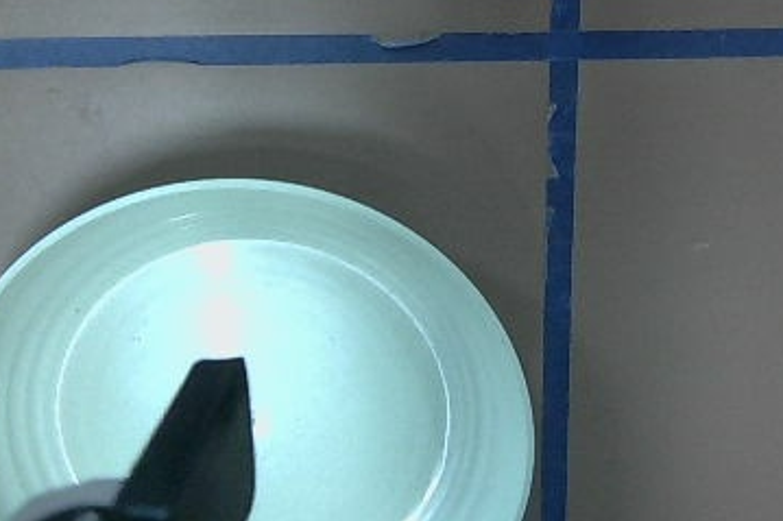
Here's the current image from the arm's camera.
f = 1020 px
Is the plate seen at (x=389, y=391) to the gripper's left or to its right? left
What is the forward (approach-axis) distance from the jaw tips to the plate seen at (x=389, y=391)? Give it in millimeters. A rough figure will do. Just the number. 187
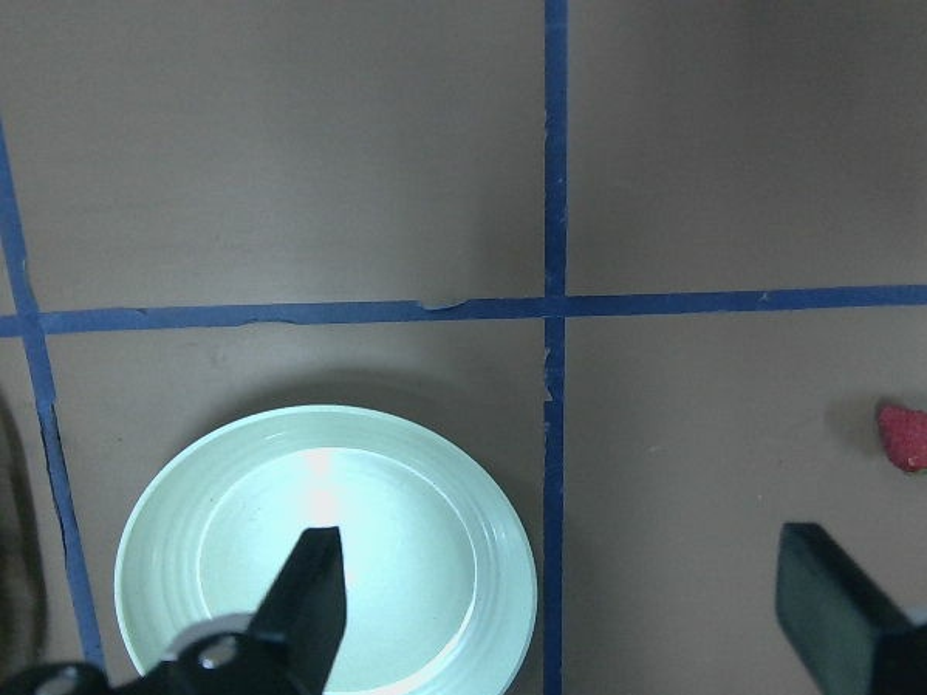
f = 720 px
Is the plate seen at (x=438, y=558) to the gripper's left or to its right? left
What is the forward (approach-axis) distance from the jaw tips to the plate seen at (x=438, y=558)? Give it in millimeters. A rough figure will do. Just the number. 185
